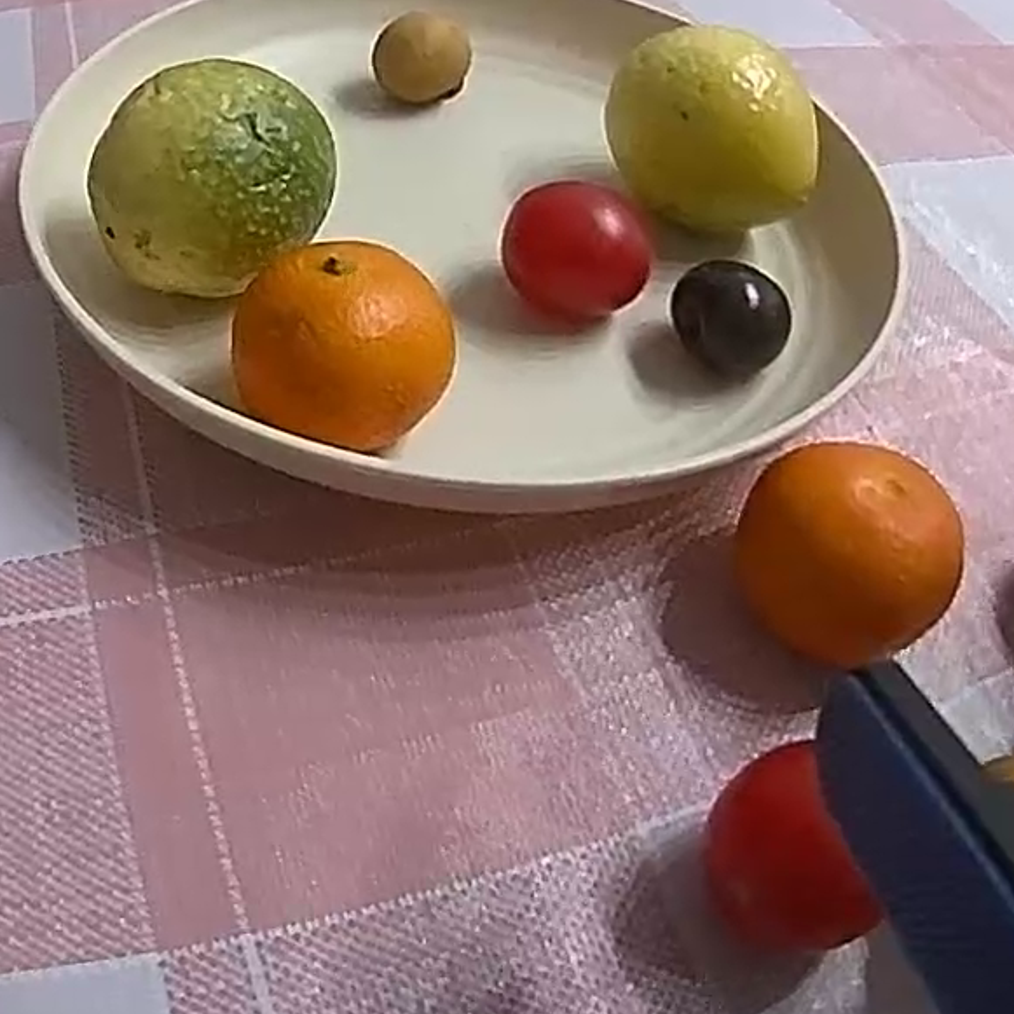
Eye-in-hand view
If the loose tomato at (775, 856) and the dark plum were towed in a line straight toward the camera, would the loose tomato at (775, 856) be in front?
a: no
b: yes
b: yes
Does hugging the right side of the frame give more or less clearance from the dark plum than hugging the left side?
a: more
b: less
b: less
Which side border of the image, left or right, has less space between it and the dark plum?
a: left
b: right
b: right
If the red tomato at (575, 248) and the loose tomato at (775, 856) were packed into a tray keeping their left-to-right order from the photo, which end would the red tomato at (575, 248) go in, left or right?
a: right
b: left
b: left
Advising a photographer using on-camera flash on two matching objects: which risks being overexposed, the dark plum or the loose tomato at (775, 856)?
a: the loose tomato
b: the dark plum
a: the loose tomato
Suppose the loose tomato at (775, 856) is to be moved into the red tomato at (575, 248)'s column of the photo. Is the needed shift toward the right?
a: yes
b: no
b: no
